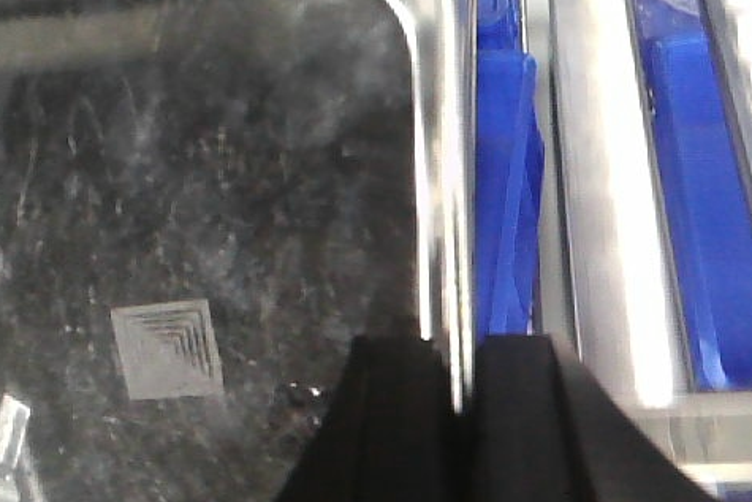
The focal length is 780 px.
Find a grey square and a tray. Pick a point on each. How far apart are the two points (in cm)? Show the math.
Grey square: at (167, 349), depth ≈ 15.4 cm
Tray: at (195, 171), depth ≈ 16.3 cm
Difference across the image ≈ 3.5 cm
Depth difference = 16.3 − 15.4 = 0.9 cm
Distance = √(difference across the image² + depth difference²) = √(3.5² + 0.9²) = 3.6 cm
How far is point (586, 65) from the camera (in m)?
0.346
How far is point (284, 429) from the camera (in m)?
0.162
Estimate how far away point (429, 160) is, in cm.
16.4
